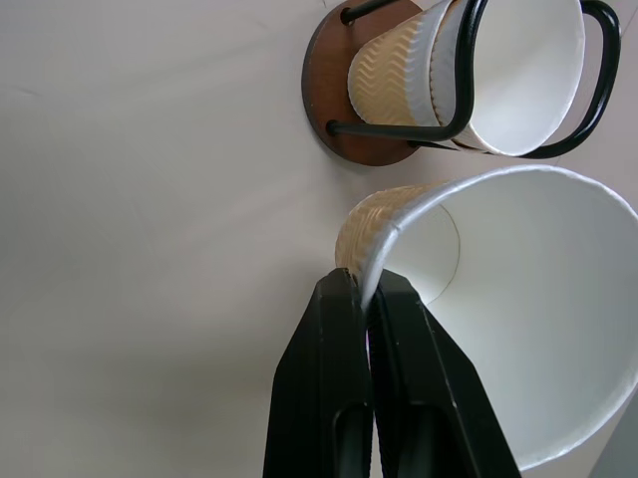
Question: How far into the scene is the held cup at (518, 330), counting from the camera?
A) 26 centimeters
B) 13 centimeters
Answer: B

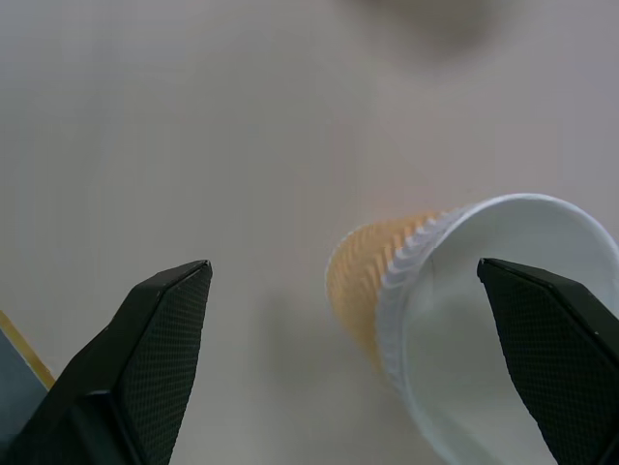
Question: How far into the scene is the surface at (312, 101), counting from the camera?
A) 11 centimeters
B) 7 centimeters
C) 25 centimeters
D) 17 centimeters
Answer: D

